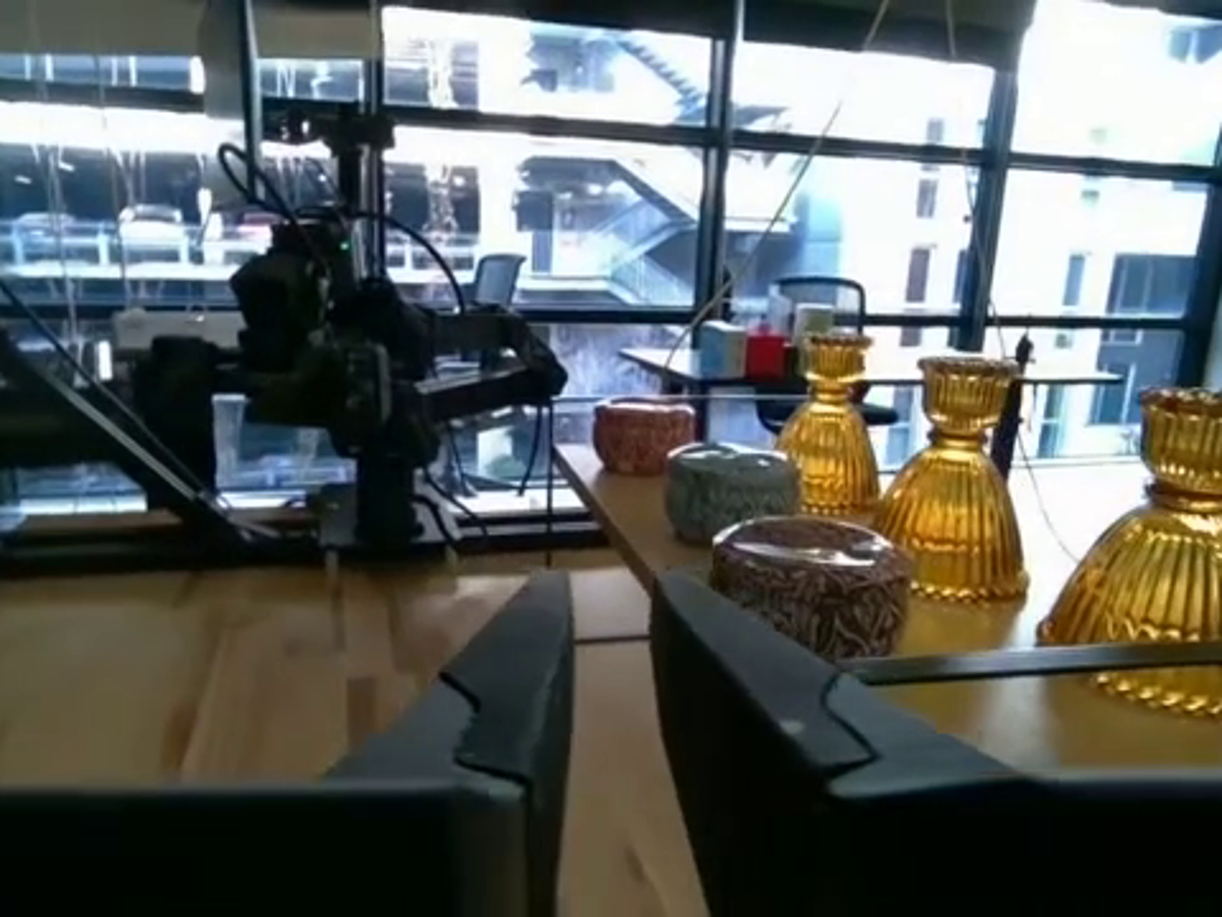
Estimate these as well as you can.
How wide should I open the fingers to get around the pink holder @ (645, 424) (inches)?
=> ~2.4 inches
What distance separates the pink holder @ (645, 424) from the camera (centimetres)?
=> ~49.0 centimetres
